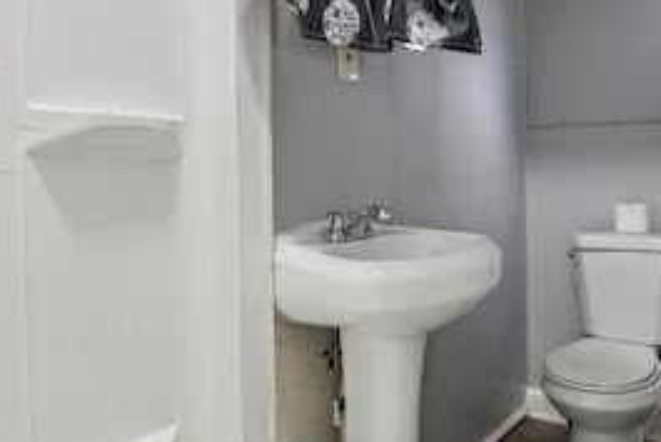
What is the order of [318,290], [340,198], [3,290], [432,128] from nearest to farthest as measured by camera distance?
[3,290]
[318,290]
[340,198]
[432,128]

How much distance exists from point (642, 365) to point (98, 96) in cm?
156

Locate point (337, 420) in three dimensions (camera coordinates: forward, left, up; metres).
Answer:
(1.26, -0.04, -0.41)

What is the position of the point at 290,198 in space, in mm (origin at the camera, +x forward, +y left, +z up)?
(1233, 66, 54)

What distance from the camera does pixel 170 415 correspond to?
1103 mm

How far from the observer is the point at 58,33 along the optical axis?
2.97 ft

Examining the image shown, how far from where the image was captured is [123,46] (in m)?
0.98

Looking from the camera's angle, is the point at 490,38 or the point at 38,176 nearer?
the point at 38,176

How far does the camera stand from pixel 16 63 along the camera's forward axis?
34.3 inches

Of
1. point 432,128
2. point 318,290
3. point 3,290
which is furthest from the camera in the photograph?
point 432,128

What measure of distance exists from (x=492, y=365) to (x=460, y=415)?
0.26 metres

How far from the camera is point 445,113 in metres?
1.74

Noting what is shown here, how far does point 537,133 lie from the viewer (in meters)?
2.20

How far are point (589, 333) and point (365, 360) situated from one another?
1103mm

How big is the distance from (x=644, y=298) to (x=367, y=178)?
1.06 m

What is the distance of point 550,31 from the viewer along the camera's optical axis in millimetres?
2121

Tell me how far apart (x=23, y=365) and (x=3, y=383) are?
0.09ft

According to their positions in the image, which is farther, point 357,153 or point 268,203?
point 357,153

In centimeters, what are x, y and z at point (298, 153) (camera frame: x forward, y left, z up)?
(124, 5, 15)

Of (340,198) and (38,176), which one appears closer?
(38,176)

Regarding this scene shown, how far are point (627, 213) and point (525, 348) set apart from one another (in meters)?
0.72

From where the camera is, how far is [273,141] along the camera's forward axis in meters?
1.17

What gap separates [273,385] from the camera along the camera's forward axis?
3.80 ft
